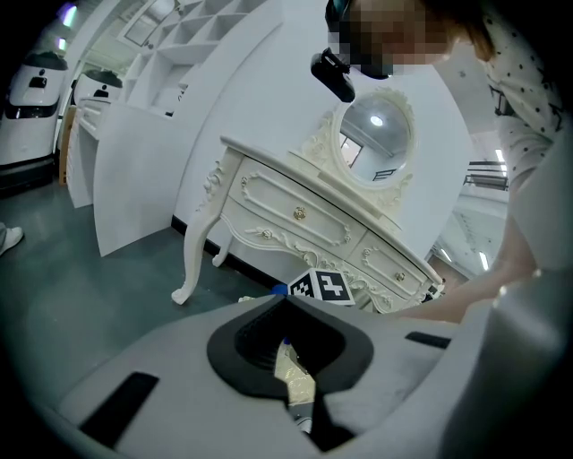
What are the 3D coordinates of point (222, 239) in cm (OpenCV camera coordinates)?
(-43.6, 6.5, 89.7)

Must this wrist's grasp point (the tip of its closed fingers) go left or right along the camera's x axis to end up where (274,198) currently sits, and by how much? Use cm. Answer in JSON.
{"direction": "left", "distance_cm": 3.4}

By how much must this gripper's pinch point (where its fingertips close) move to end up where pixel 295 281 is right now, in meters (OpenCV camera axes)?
(0.011, 0.035, 0.115)

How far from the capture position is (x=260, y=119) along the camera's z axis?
0.635 metres

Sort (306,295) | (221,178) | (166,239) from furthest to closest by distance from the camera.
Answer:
1. (166,239)
2. (221,178)
3. (306,295)

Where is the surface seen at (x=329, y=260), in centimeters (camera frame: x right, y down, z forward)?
(13.6, 9.1, 39.6)

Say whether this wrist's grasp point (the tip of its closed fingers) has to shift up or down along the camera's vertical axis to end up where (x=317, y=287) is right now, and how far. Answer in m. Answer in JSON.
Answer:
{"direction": "down", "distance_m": 0.029}

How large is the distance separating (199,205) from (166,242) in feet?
2.333

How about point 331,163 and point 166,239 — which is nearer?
point 331,163

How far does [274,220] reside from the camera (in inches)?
13.80

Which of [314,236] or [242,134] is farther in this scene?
[242,134]

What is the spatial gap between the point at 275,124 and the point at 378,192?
0.686m

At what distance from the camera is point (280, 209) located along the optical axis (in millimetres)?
337

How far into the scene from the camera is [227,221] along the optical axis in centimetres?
38.0

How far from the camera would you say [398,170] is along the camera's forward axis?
2.015ft

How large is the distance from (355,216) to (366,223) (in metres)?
0.040

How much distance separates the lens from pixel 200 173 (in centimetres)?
77.3

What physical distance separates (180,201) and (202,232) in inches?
28.39

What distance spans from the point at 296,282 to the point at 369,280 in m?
0.326

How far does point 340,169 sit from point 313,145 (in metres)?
0.187

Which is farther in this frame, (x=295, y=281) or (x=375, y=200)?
(x=375, y=200)

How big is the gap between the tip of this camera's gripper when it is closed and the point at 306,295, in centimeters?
9.6

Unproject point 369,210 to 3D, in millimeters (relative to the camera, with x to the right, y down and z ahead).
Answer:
(418, -101, 607)

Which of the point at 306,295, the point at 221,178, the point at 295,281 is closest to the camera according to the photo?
the point at 306,295

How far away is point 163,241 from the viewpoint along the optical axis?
0.765 meters

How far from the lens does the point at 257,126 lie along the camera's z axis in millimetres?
650

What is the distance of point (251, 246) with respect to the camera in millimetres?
382
